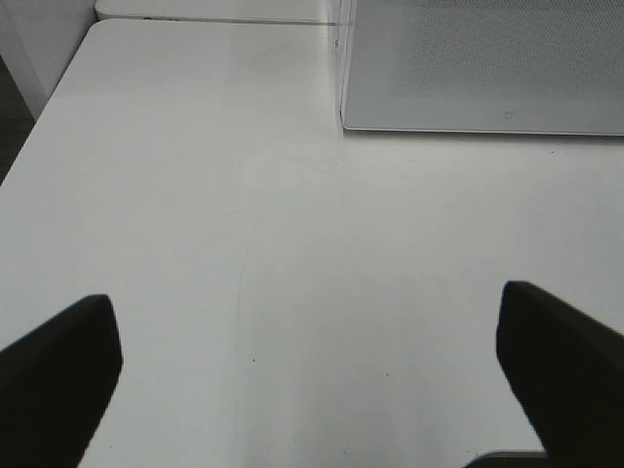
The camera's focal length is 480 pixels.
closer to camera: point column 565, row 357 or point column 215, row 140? Point column 565, row 357
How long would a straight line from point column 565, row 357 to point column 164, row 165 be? 475 mm
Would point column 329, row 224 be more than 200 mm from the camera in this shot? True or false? True
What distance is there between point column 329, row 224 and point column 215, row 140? 174 mm
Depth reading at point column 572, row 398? 93 mm
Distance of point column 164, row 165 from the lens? 516 mm
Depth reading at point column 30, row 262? 431 mm
